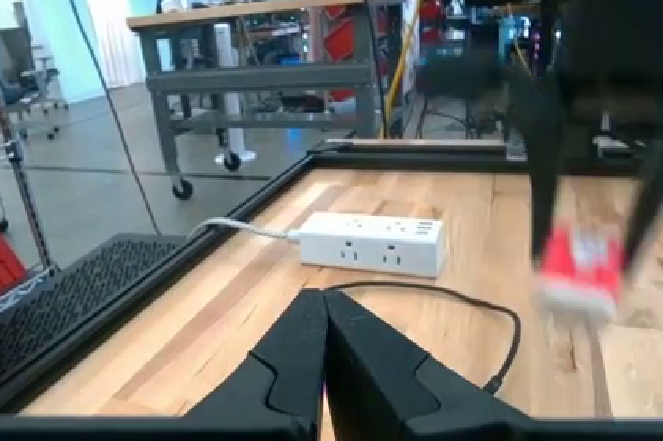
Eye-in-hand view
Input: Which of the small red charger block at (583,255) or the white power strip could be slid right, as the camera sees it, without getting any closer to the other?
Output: the small red charger block
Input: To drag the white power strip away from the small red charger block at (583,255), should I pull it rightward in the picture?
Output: no
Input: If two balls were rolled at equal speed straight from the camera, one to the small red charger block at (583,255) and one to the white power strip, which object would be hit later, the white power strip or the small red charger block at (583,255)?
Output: the white power strip
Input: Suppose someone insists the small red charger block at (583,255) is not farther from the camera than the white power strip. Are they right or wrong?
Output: right
